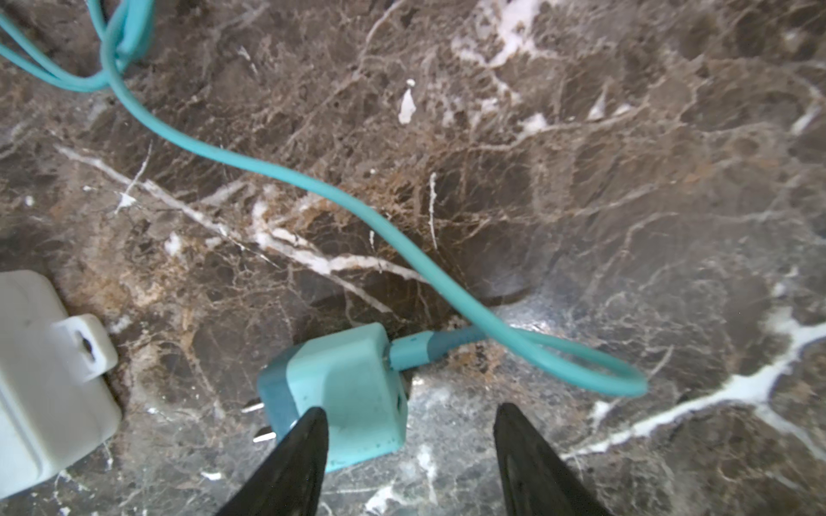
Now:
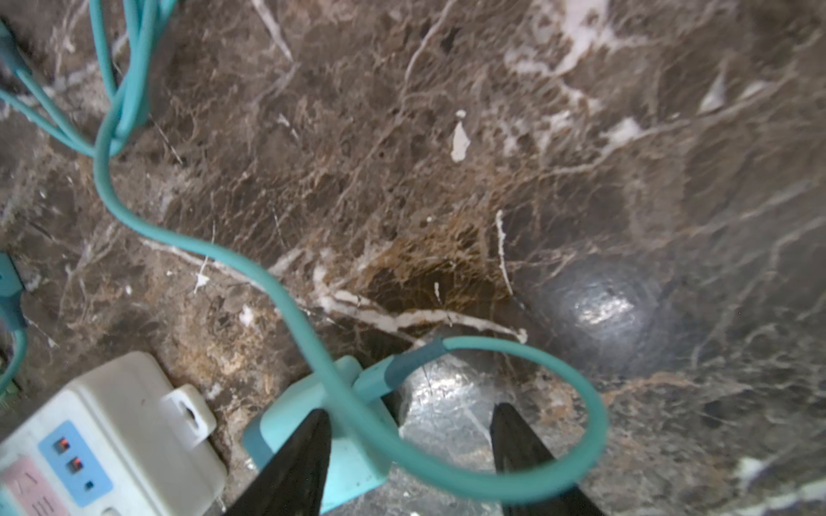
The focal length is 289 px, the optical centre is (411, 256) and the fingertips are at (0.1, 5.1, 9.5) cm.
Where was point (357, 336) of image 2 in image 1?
[289, 275]
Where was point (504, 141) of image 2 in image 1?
[443, 113]
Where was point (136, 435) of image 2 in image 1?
[13, 357]
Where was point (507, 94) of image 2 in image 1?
[450, 74]
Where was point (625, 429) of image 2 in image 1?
[514, 376]
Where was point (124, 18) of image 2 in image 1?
out of view
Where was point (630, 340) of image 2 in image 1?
[525, 297]
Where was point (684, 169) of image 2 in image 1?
[574, 161]
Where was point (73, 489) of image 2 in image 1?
out of view
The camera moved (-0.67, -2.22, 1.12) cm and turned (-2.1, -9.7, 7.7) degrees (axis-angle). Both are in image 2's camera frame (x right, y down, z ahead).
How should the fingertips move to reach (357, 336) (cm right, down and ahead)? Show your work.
Same point in image 1: (289, 275)
Lens distortion: small
Without the rotation = (289, 275) rotated by (2.1, 9.7, -7.7) degrees = (346, 276)
Shift in y = 276 - 336 = -60 px
Pixels from centre = 276 - 256 = 20 px
Depth = (focal length * move down - pixels from centre * move ahead) / shift = (289 * (-2.22) - 20 * 1.12) / (-60) = (-641.58 - 22.4) / (-60) = -663.98 / (-60) = 11.1 cm
Right of the camera ≈ -2.1 cm
Down from the camera ≈ 2.9 cm
From the fingertips = (right, down, depth) - fingertips = (-2.1, 2.9, 11.1) - (0.1, 5.1, 9.5) = (-2.2, -2.2, 1.6) cm
Between the fingers? no
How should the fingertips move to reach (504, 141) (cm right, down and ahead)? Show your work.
Same point in image 1: (443, 113)
Lens distortion: small
Without the rotation = (443, 113) rotated by (2.1, 9.7, -7.7) degrees = (473, 89)
Shift in y = 89 - 141 = -52 px
Pixels from centre = 89 - 256 = -167 px
Depth = (focal length * move down - pixels from centre * move ahead) / shift = (289 * (-2.22) - (-167) * 1.12) / (-52) = (-641.58 - (-187.04)) / (-52) = -454.54 / (-52) = 8.7 cm
Right of the camera ≈ 2.8 cm
Down from the camera ≈ -3.2 cm
From the fingertips = (right, down, depth) - fingertips = (2.8, -3.2, 8.7) - (0.1, 5.1, 9.5) = (2.7, -8.3, -0.8) cm
Between the fingers? no
